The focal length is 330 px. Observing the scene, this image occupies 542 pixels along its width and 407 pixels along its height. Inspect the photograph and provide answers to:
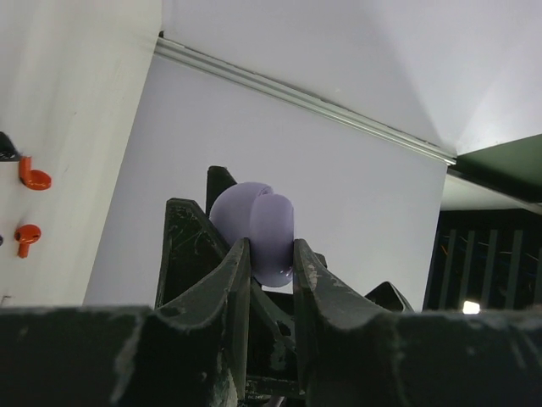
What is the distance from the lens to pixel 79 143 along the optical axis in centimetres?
34.3

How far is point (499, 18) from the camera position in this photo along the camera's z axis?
0.517m

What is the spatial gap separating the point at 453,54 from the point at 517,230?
200.7cm

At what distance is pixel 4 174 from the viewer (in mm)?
201

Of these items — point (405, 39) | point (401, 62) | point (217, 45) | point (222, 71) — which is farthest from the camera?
point (222, 71)

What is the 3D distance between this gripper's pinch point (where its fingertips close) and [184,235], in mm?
41

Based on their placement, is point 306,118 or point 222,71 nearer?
point 222,71

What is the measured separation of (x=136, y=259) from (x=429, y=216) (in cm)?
84.0

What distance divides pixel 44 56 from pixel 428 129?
3.036 ft

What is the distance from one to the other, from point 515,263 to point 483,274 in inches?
10.28

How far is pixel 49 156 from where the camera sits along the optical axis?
0.267m

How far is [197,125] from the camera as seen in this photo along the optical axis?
80.0cm

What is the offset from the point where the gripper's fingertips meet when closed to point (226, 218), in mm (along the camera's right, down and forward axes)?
(-21, -12, 6)

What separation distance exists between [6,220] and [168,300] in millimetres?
149

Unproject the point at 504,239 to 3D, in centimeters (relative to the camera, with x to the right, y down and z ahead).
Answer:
(154.3, 24.8, 221.1)

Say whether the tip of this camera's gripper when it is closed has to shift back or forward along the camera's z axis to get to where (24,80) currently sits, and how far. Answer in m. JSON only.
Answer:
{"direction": "forward", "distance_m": 0.046}

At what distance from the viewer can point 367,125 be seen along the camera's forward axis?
0.934 meters

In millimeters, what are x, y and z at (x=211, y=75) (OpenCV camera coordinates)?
(-162, -315, 817)

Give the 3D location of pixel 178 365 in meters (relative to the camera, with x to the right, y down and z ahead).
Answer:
(-0.014, 0.023, 0.046)

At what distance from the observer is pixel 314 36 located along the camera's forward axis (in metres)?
0.652

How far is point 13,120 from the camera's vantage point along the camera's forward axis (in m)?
0.196

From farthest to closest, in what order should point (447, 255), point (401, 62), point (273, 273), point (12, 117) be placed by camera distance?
point (447, 255) → point (401, 62) → point (12, 117) → point (273, 273)

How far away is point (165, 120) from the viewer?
77.5 cm

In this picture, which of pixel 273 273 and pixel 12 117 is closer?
pixel 273 273

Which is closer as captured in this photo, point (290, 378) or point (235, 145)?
point (290, 378)

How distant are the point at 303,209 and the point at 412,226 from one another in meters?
0.363

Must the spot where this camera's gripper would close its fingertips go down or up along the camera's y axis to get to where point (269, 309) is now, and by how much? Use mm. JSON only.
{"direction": "down", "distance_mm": 33}
